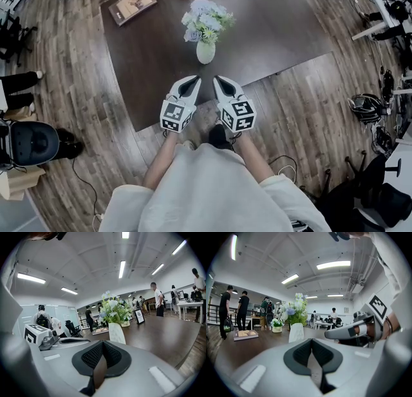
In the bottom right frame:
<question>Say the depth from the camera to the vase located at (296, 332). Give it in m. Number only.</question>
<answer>0.191</answer>
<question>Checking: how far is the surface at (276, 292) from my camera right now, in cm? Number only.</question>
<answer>305.0</answer>
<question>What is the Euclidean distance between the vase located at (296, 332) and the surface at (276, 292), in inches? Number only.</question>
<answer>163.3</answer>
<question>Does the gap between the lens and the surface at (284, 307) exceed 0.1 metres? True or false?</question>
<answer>true</answer>
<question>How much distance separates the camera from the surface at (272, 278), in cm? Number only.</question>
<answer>244.8</answer>
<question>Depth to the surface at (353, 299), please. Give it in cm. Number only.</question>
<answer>370.8</answer>
